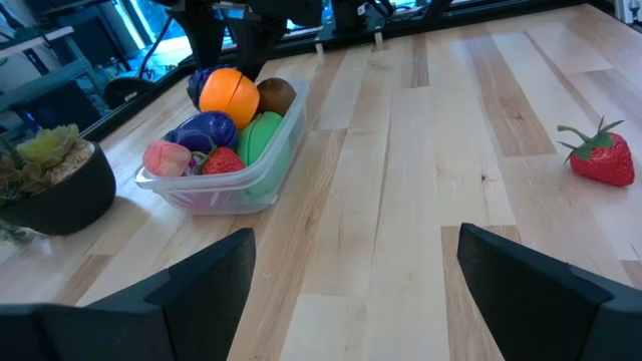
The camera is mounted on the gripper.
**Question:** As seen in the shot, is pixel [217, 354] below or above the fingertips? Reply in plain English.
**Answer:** In the shot, pixel [217, 354] is below the fingertips.

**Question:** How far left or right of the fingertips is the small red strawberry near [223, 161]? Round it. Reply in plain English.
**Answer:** 3 in left to line up with the small red strawberry near [223, 161].

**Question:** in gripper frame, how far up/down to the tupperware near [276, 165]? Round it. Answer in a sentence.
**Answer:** For the arm to point straight at the tupperware near [276, 165], its up/down shift in the gripper's own frame is 1 in down.

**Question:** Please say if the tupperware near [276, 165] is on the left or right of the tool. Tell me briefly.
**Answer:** Left, as far as I can tell.

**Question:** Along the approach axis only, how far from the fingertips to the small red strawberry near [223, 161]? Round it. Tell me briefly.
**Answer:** Approximately 5 in.

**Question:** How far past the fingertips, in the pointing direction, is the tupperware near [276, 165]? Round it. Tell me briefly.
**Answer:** Roughly 6 in.

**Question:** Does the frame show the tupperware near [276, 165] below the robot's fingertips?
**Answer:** No.

